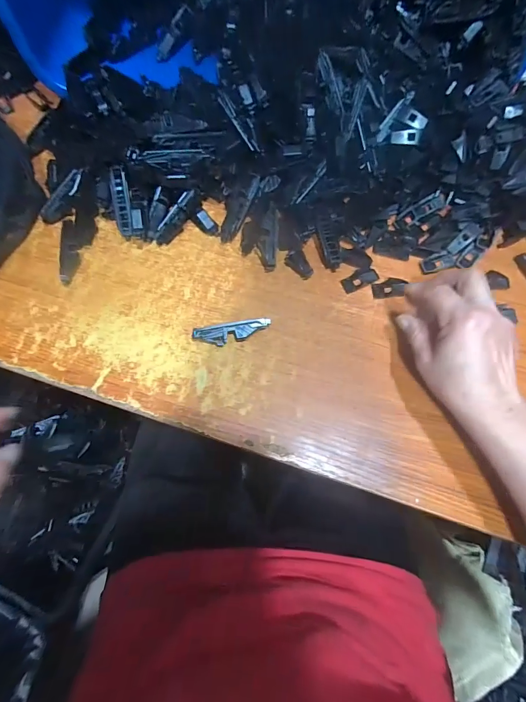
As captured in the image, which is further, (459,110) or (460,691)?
(460,691)

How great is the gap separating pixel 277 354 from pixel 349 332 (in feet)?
0.27

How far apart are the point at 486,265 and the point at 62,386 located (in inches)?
18.90

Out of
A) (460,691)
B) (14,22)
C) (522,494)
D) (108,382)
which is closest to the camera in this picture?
(522,494)

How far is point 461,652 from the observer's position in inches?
17.80

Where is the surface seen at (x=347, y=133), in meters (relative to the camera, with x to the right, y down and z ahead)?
(0.097, -0.249, 0.394)

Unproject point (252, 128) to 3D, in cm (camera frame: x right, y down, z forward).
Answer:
(-1.1, -23.9, 36.9)

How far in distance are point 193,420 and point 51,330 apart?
0.616ft

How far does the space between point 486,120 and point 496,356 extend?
293 mm

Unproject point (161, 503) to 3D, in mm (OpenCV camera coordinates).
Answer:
(-132, 197, 446)

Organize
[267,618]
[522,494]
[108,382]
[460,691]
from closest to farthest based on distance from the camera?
[522,494]
[267,618]
[108,382]
[460,691]

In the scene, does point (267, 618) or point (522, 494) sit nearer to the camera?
point (522, 494)

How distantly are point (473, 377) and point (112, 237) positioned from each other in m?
0.41

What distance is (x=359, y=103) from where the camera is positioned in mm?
391

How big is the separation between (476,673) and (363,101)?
2.346ft

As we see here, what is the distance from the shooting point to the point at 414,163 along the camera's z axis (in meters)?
0.41

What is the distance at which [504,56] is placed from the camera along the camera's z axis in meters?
0.39

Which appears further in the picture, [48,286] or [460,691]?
[460,691]

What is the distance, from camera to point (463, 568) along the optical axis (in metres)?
0.50

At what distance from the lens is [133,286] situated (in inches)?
15.20

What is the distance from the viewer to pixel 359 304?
0.38 meters

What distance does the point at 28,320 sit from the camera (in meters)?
0.38

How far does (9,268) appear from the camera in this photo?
0.40m
